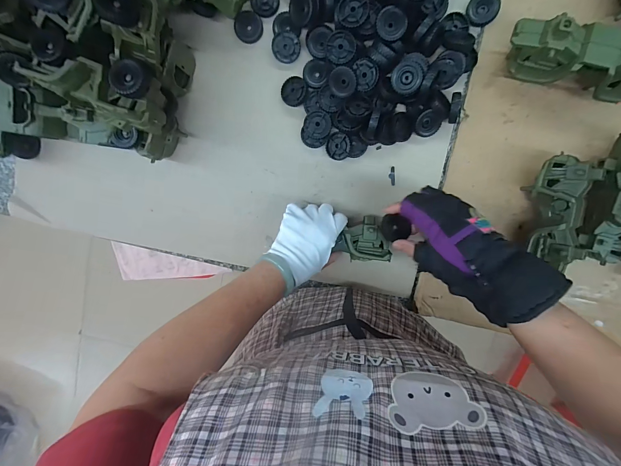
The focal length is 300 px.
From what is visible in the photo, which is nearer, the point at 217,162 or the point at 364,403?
the point at 364,403

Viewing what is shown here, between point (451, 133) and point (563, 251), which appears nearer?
point (563, 251)

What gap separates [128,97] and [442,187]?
0.47 m

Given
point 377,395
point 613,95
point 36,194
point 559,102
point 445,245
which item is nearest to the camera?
point 377,395

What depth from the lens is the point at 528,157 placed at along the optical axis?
484 mm

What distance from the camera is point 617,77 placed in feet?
1.33

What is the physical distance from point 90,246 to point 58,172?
122.6 centimetres

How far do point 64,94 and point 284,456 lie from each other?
1.584 ft

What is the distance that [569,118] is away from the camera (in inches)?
18.60

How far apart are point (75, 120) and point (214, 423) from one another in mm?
488

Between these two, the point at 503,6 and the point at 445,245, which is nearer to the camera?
the point at 445,245

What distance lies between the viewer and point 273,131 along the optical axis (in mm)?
500

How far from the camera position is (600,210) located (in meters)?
0.45

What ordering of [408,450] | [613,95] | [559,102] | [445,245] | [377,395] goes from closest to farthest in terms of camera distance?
[408,450] → [377,395] → [445,245] → [613,95] → [559,102]

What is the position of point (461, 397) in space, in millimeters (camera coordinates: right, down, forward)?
(89, 97, 176)

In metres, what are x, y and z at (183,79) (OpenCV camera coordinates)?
(-0.204, -0.245, 0.480)

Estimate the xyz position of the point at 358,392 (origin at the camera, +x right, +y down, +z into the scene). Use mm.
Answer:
(29, 96, 180)

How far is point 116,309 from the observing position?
1.74 meters

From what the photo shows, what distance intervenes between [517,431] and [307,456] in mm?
112

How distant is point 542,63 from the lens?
425mm

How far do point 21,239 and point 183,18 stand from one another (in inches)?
61.06

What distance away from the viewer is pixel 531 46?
41.6 centimetres

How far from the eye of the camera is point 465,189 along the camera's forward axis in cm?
49.4
